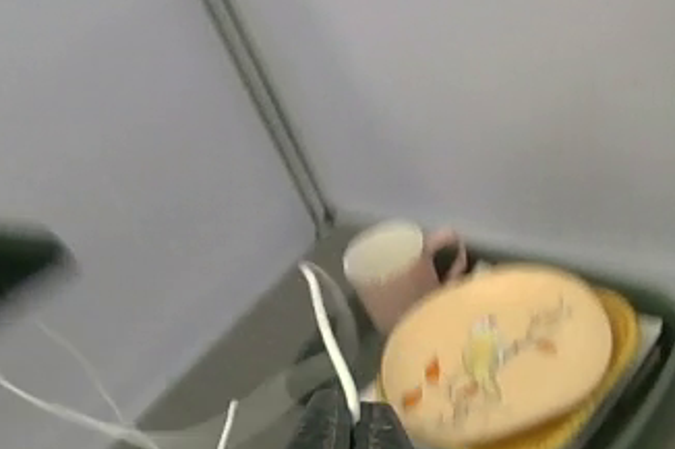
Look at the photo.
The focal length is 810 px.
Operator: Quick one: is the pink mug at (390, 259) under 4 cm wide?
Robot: No.
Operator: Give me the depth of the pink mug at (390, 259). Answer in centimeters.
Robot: Approximately 81.1 cm.
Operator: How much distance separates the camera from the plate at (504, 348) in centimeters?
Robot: Approximately 69.8 cm.
